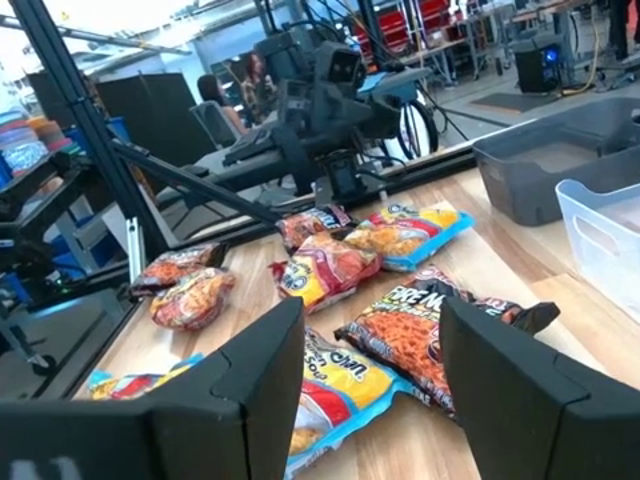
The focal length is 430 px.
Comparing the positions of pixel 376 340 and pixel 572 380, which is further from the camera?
pixel 376 340

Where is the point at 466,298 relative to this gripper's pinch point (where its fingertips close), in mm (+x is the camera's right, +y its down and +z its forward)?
(102, 27, 225)

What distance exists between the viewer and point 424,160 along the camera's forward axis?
799mm

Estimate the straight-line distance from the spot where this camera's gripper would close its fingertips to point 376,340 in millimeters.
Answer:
228

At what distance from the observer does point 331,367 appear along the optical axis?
1.040ft

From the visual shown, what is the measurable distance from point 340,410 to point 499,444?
22.8cm

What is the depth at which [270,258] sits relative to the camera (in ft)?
2.305

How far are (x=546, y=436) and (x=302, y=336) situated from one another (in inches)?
2.07

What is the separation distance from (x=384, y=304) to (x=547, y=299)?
14.0 cm

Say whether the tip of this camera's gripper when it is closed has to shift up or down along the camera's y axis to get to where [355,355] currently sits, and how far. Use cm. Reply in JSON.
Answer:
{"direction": "down", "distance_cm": 7.0}

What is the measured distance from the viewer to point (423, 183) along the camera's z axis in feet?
2.511

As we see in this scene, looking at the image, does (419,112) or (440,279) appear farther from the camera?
(419,112)

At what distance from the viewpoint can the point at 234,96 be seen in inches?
147.17

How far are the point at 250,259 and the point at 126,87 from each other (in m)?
3.695

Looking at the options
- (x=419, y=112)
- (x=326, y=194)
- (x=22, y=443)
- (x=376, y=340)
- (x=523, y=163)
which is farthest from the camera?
(x=419, y=112)

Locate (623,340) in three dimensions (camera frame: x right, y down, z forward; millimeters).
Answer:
(214, 71, 290)

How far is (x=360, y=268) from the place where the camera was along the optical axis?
47.0 cm

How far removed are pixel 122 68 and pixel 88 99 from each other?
4400 millimetres

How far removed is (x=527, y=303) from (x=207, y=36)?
4.867 metres

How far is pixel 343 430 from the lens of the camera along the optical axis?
28.2 cm

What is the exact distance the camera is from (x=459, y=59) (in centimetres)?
491.1

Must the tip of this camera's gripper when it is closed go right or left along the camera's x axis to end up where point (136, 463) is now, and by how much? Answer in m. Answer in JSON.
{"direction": "left", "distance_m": 0.029}

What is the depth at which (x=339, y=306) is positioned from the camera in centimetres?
46.7

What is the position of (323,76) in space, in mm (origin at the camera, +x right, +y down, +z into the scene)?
(5, -216, 564)

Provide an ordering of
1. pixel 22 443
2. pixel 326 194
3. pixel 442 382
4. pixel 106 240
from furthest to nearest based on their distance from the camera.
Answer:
1. pixel 106 240
2. pixel 326 194
3. pixel 442 382
4. pixel 22 443

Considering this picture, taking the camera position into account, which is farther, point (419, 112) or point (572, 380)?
point (419, 112)

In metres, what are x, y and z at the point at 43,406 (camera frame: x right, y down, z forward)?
(-0.022, 0.013, 0.035)
